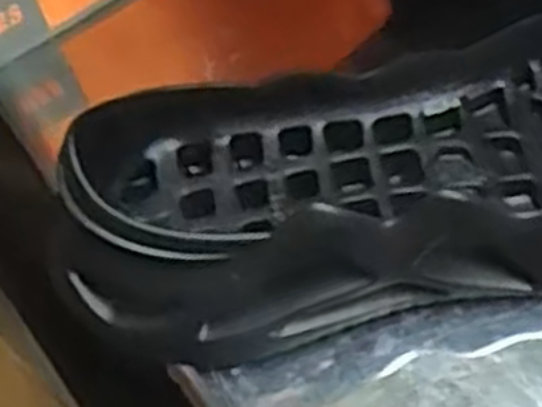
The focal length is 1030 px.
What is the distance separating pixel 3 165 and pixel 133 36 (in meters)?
0.298

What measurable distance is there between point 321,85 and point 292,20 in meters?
0.206

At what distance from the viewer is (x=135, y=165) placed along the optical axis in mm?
404

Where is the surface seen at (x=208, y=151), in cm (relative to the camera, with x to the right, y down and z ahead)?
(-2.4, -2.0, 40.5)

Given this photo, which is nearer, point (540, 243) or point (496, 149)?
point (540, 243)

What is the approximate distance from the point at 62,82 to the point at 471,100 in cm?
23.3

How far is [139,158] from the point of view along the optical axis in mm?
402

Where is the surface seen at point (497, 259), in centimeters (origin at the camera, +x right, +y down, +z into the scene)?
(7.8, 1.9, 35.0)

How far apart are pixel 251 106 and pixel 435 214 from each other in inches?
3.65

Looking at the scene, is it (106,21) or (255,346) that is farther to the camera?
(106,21)

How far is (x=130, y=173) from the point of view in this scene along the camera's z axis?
1.332 feet

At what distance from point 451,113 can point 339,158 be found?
4.8 cm

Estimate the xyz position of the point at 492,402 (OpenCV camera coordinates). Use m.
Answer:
(0.074, 0.066, 0.341)

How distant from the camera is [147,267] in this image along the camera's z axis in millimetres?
348

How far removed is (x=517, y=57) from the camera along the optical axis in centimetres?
40.1

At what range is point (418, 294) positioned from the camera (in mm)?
362

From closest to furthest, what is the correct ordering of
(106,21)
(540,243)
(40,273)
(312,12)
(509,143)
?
(540,243), (509,143), (106,21), (312,12), (40,273)

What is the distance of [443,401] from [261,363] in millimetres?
66

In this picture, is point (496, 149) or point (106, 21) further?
point (106, 21)

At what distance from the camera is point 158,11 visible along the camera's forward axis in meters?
0.544

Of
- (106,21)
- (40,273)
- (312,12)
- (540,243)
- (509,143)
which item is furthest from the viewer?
(40,273)

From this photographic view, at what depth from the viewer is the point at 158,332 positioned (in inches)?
14.45

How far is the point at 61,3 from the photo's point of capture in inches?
20.09
